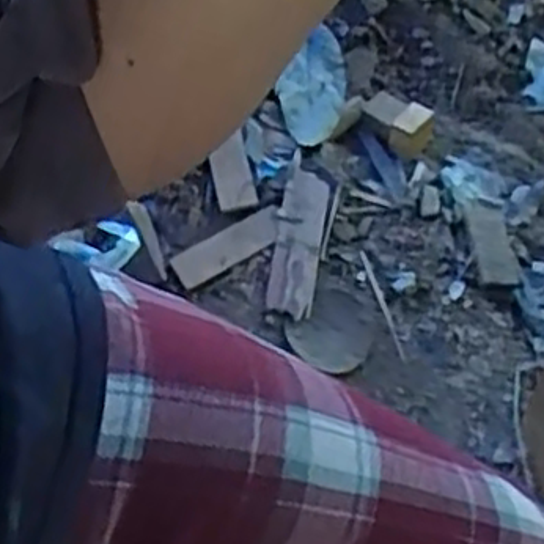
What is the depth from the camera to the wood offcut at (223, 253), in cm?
115.2
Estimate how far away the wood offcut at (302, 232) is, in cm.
116.3
